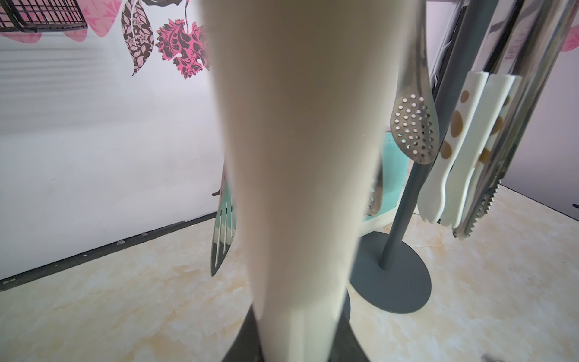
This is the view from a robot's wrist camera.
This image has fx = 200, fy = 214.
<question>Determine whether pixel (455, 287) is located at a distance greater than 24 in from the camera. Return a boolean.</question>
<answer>False</answer>
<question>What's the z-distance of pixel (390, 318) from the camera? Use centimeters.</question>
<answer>Relative to the camera, pixel (390, 318) sits at a depth of 28.4 cm.</answer>
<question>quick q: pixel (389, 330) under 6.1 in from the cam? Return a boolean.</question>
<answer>False</answer>
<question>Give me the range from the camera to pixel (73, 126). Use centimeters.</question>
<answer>Pixel (73, 126) has a depth from the camera of 31.1 cm.</answer>
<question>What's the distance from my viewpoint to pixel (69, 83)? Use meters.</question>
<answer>In this image, the depth of pixel (69, 83) is roughly 0.288 m.</answer>
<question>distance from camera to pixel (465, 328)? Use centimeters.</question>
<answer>From where the picture was taken, pixel (465, 328) is about 27.6 cm away.</answer>
